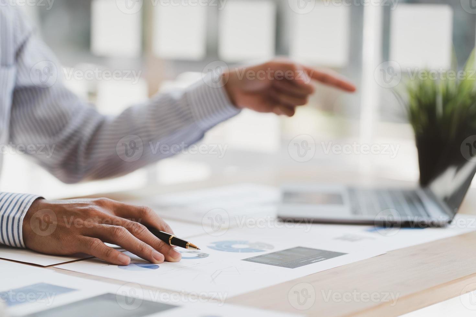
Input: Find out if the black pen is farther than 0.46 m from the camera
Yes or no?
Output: yes
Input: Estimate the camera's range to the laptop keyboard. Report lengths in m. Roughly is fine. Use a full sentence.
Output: Relative to the camera, the laptop keyboard sits at a depth of 1.2 m.
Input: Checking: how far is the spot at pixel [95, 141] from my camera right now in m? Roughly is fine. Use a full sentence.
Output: In camera coordinates, the spot at pixel [95, 141] has a depth of 1.4 m.
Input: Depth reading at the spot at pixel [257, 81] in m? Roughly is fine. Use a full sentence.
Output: The distance between the lens and the spot at pixel [257, 81] is 1.3 m.
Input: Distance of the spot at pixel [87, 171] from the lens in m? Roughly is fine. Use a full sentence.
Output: The distance between the lens and the spot at pixel [87, 171] is 1.4 m.
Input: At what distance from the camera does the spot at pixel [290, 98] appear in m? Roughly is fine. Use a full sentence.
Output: The spot at pixel [290, 98] sits 1.3 m from the camera.
